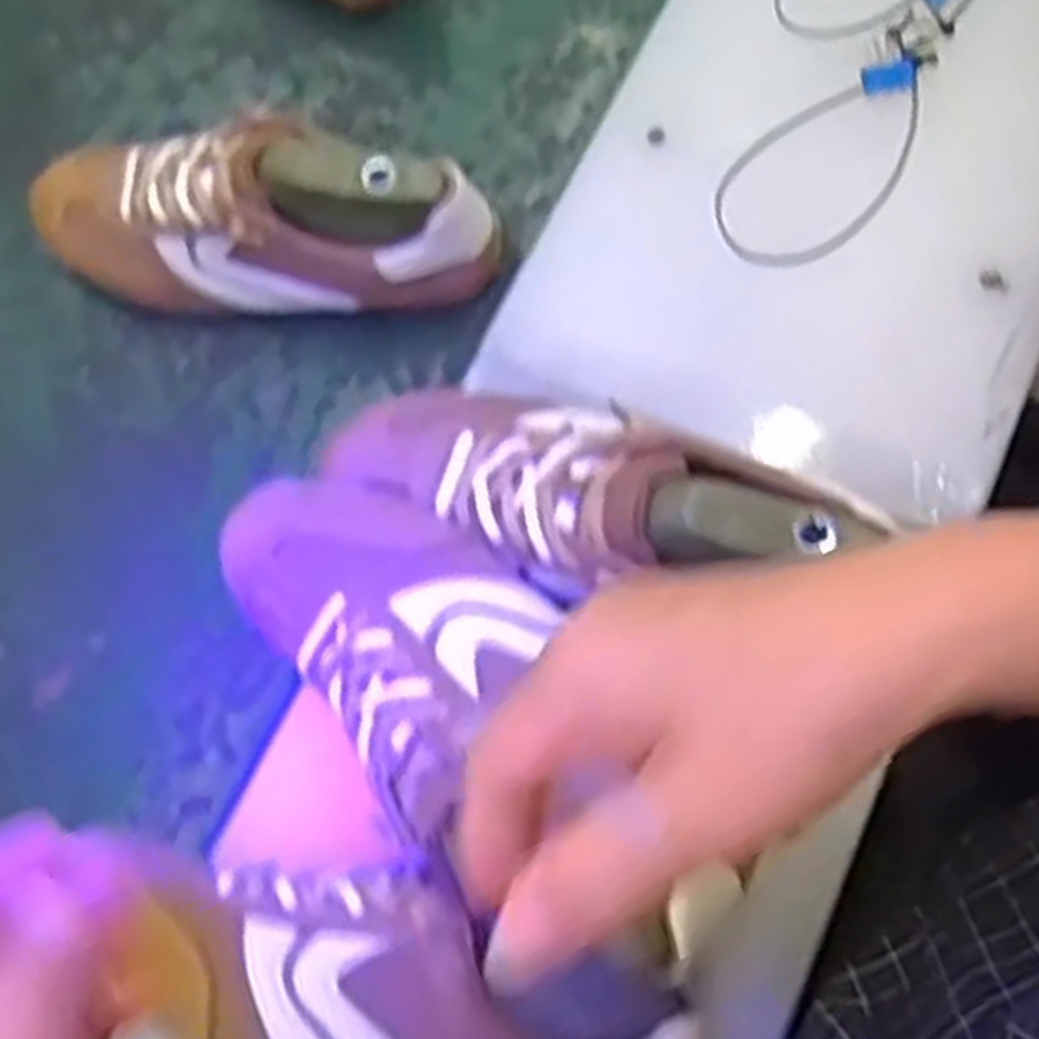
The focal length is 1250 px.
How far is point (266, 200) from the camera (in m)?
0.602
